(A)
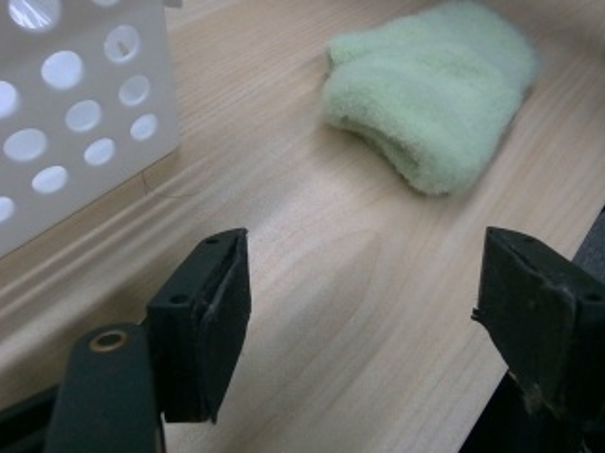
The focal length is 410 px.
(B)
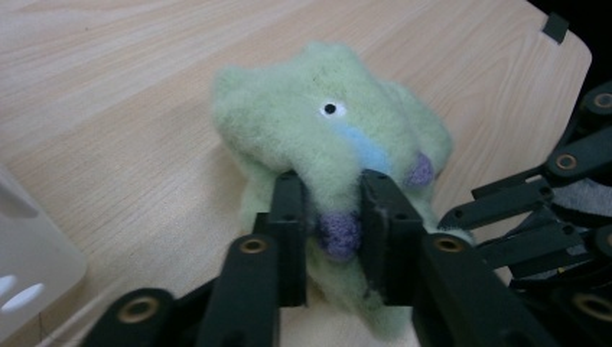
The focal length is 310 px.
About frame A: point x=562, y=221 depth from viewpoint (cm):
16.1
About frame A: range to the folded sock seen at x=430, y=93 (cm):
15.3
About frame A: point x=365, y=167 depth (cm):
16.2
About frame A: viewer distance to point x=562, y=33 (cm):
22.8
